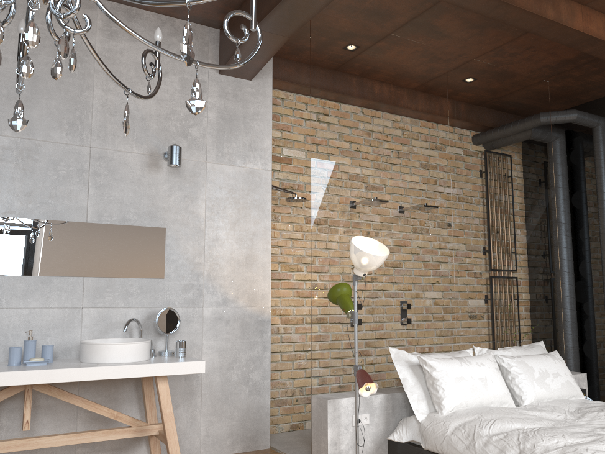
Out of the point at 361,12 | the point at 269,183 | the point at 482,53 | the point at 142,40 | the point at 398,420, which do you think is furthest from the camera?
the point at 482,53

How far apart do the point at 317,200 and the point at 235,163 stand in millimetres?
828

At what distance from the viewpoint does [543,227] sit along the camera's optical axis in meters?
5.32

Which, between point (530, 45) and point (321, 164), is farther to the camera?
point (530, 45)

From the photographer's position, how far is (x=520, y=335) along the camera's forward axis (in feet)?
16.4

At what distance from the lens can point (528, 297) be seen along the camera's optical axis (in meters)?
5.11

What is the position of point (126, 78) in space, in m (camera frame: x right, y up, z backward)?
(-1.31, 1.10, -4.09)

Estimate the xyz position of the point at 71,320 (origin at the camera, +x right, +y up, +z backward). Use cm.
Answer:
(-156, -63, -370)

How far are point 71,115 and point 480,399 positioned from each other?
136 inches

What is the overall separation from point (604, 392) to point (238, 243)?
4274mm

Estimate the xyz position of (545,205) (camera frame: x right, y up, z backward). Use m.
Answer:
(2.36, 0.21, -5.38)

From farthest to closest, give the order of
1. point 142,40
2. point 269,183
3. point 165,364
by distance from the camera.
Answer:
point 269,183 → point 165,364 → point 142,40

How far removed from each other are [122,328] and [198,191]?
1166 mm

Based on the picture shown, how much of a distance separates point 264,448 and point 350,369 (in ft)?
3.21

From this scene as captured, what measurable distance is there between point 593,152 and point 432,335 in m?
3.20

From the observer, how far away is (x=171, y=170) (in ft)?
13.7

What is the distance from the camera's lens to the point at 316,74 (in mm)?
4185

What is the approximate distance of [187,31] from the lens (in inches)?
58.1

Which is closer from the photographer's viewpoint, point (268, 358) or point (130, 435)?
point (130, 435)

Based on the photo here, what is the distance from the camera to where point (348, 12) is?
4269 millimetres

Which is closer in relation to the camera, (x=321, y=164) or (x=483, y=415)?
(x=483, y=415)

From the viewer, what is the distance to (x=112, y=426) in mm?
3754

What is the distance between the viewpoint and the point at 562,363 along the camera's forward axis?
440cm
